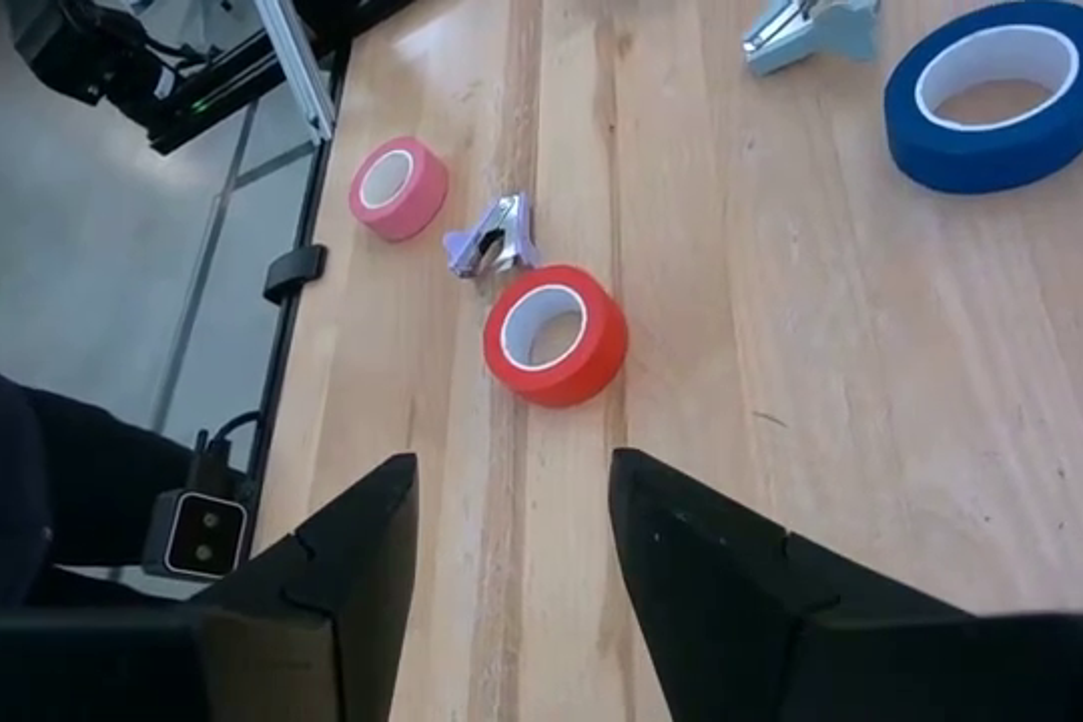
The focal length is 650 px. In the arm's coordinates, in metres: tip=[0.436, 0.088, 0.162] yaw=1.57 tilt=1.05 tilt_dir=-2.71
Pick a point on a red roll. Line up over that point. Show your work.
Red roll: at (552, 291)
Spot straight below the gripper: (758, 621)
Offset right in the image ≈ -0.049 m
Offset up in the image ≈ 0.141 m
Image right, in the arm's axes = (cos(yaw), sin(yaw)) = (cos(1.57), sin(1.57)) = (0.001, 1.000)
Image up, in the arm's axes = (-sin(yaw), cos(yaw)) = (-1.000, 0.001)
Move = offset right * image right + offset up * image up = -0.049 * (0.001, 1.000) + 0.141 * (-1.000, 0.001) = (-0.141, -0.049) m
Goal = tip + move = (0.436, 0.088) + (-0.141, -0.049) = (0.295, 0.039) m
Length of the move = sqrt((-0.141)^2 + (-0.049)^2) = 0.149 m
Lined up before the move (within 0.02 m)? 0.149 >= 0.02, so no
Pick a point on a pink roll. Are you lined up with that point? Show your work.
Pink roll: at (400, 179)
Spot straight below the gripper: (758, 621)
Offset right in the image ≈ -0.142 m
Offset up in the image ≈ 0.267 m
Image right, in the arm's axes = (cos(yaw), sin(yaw)) = (cos(1.57), sin(1.57)) = (0.001, 1.000)
Image up, in the arm's axes = (-sin(yaw), cos(yaw)) = (-1.000, 0.001)
Move = offset right * image right + offset up * image up = -0.142 * (0.001, 1.000) + 0.267 * (-1.000, 0.001) = (-0.267, -0.142) m
Goal = tip + move = (0.436, 0.088) + (-0.267, -0.142) = (0.169, -0.054) m
Length of the move = sqrt((-0.267)^2 + (-0.142)^2) = 0.302 m
Lined up (within 0.02 m)? 0.302 >= 0.02, so no
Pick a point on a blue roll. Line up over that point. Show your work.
Blue roll: at (1019, 41)
Spot straight below the gripper: (758, 621)
Offset right in the image ≈ 0.130 m
Offset up in the image ≈ 0.167 m
Image right, in the arm's axes = (cos(yaw), sin(yaw)) = (cos(1.57), sin(1.57)) = (0.001, 1.000)
Image up, in the arm's axes = (-sin(yaw), cos(yaw)) = (-1.000, 0.001)
Move = offset right * image right + offset up * image up = 0.130 * (0.001, 1.000) + 0.167 * (-1.000, 0.001) = (-0.167, 0.130) m
Goal = tip + move = (0.436, 0.088) + (-0.167, 0.130) = (0.269, 0.218) m
Length of the move = sqrt((-0.167)^2 + 0.130^2) = 0.212 m
Lined up before the move (within 0.02 m)? 0.212 >= 0.02, so no
